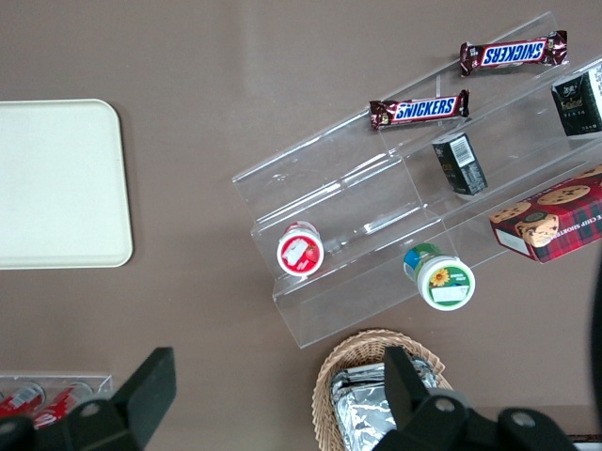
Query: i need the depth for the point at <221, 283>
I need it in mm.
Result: 601 mm
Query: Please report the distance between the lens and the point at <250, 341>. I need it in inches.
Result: 24.3 in
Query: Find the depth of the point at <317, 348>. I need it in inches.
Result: 24.4 in
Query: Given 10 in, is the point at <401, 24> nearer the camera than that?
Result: no
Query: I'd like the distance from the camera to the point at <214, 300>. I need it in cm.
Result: 60.6 cm
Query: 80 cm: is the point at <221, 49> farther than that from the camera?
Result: no
